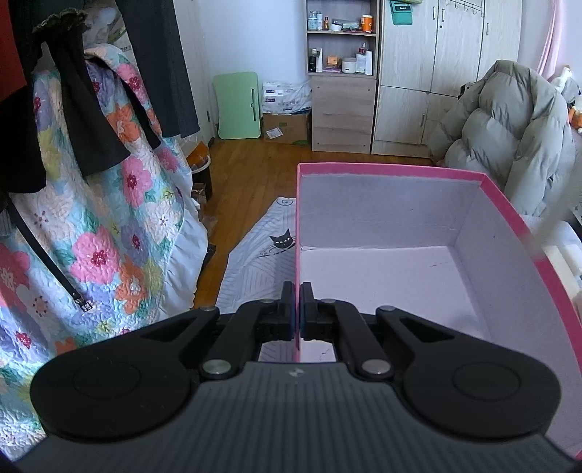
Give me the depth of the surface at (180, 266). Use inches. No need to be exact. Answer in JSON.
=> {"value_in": 39}
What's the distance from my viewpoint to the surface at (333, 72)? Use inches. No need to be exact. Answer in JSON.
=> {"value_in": 65}
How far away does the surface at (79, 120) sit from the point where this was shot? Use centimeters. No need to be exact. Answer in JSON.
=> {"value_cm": 51}
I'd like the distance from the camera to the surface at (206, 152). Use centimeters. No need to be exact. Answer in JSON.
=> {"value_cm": 146}
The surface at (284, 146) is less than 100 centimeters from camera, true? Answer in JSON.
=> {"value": false}
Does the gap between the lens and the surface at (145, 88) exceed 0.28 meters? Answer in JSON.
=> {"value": true}
